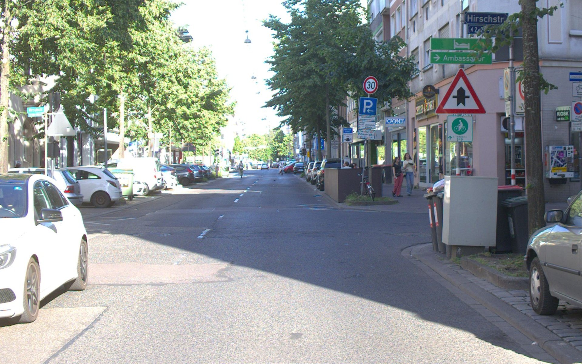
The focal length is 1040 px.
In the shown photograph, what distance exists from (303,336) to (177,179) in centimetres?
4935

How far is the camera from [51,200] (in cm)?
1119

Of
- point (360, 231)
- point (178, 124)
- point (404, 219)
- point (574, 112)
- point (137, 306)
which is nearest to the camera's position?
point (137, 306)

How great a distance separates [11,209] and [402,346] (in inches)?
184

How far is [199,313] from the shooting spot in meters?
10.5

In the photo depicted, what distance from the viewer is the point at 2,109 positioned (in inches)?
1026

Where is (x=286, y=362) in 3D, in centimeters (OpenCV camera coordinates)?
(-2, 142, 809)

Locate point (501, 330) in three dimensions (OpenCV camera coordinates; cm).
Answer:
(198, 141, 970)

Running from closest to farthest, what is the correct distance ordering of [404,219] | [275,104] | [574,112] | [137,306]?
1. [137,306]
2. [404,219]
3. [574,112]
4. [275,104]

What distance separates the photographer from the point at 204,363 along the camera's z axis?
8.00 m

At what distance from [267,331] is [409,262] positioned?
697cm

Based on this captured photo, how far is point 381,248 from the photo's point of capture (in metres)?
18.3

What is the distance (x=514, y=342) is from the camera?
30.1 feet

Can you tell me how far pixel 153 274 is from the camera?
14553 mm

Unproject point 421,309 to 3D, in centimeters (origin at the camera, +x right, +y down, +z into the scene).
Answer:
(140, 137, 1096)

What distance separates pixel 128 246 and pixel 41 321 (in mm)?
8683

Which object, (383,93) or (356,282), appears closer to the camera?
(356,282)

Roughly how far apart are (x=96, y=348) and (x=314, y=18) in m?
55.4

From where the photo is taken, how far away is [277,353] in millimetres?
8402

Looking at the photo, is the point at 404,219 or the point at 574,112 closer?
the point at 404,219

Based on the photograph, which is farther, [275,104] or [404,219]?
[275,104]

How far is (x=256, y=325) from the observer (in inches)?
387

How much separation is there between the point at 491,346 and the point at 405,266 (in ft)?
21.4
